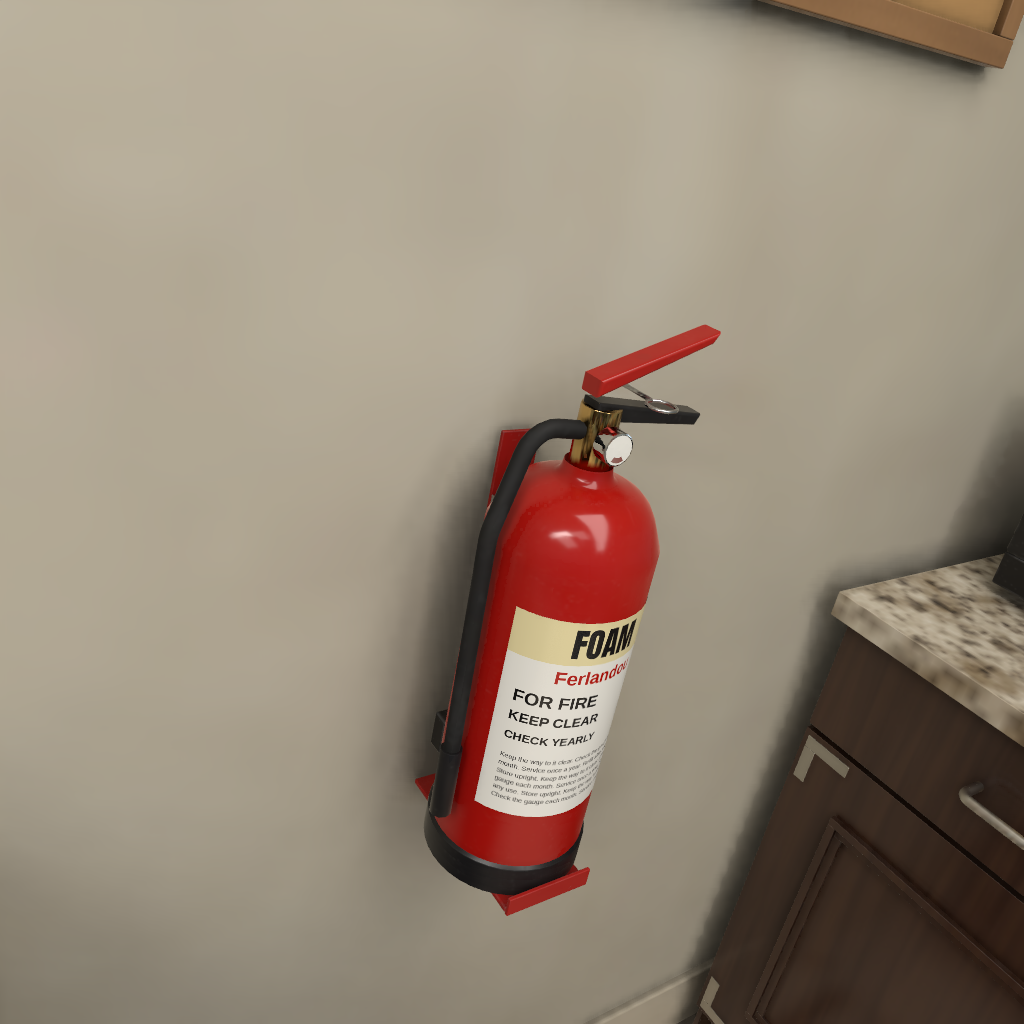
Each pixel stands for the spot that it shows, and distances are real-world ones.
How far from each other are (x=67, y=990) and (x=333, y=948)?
27.6 centimetres

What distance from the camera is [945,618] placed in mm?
1180

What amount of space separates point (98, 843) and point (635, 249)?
0.672 metres

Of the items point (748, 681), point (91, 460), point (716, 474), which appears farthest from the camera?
point (748, 681)

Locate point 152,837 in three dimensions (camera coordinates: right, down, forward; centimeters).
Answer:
(-31.0, 28.1, 81.4)

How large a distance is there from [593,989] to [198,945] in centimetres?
72.3

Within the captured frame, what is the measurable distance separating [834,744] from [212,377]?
974 mm

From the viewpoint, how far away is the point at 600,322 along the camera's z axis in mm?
817

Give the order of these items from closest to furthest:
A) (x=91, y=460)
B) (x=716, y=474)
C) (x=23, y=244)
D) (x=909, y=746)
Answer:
(x=23, y=244) < (x=91, y=460) < (x=716, y=474) < (x=909, y=746)

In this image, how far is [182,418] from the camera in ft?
2.145

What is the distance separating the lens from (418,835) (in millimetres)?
1012

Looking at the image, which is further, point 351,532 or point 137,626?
point 351,532

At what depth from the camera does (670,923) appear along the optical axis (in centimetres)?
144.9

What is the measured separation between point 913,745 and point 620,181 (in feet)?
2.597

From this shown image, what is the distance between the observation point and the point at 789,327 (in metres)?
0.954

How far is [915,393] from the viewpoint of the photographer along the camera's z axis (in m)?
1.134

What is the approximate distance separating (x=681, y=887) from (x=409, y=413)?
3.210ft

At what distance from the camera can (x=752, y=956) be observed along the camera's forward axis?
142.0cm

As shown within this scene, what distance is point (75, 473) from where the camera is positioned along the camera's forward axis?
2.071ft

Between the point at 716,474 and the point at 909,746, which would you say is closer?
the point at 716,474

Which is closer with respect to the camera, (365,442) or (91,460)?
(91,460)

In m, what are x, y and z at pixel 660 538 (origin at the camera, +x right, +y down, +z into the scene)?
(0.157, 0.028, 1.000)

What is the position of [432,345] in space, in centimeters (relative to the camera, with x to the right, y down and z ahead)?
(-6.2, -13.0, 73.6)
